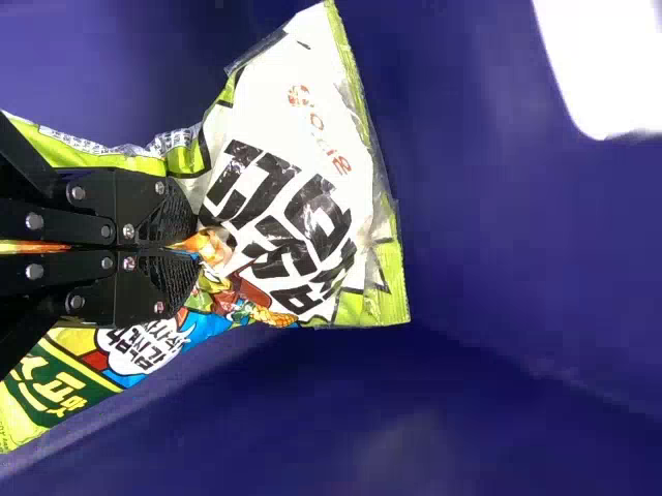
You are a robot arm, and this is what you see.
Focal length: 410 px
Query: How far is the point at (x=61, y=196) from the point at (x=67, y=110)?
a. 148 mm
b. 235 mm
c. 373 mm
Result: a
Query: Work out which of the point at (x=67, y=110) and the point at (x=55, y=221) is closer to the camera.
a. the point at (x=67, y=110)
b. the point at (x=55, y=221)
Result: b
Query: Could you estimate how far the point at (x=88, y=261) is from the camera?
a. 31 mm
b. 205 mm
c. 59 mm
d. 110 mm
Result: d
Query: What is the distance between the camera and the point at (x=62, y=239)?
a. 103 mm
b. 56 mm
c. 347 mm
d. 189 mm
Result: a
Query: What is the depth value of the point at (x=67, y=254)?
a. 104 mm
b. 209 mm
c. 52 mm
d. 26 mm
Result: a
